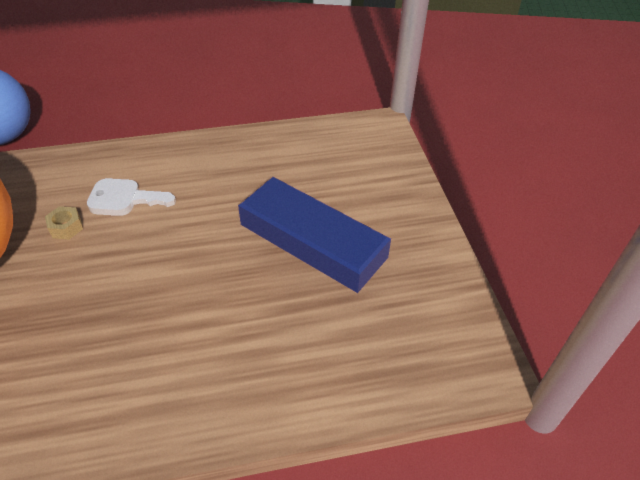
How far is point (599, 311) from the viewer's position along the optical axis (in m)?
0.151

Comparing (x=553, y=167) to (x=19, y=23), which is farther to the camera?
(x=19, y=23)

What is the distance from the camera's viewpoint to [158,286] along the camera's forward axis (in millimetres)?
228

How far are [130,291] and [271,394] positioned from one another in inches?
2.87

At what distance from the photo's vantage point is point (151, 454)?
18.3 cm

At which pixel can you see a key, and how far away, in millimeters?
[123,197], 256 millimeters

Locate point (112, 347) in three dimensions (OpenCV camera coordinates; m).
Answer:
(-0.076, 0.039, 0.209)

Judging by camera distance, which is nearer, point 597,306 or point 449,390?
point 597,306

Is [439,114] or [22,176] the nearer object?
[22,176]

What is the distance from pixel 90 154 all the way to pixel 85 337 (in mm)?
108

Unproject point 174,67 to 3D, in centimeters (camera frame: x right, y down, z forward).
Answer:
(-9.0, -10.7, 35.3)

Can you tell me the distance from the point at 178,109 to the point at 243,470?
211 mm

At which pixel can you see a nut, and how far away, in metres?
(63, 217), 0.248 metres

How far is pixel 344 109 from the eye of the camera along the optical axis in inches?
12.82

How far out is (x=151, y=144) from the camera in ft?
0.940

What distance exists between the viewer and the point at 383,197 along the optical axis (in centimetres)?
26.3

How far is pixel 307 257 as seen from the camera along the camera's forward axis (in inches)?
9.11

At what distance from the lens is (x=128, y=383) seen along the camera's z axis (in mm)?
200

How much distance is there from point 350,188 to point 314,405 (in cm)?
10.9
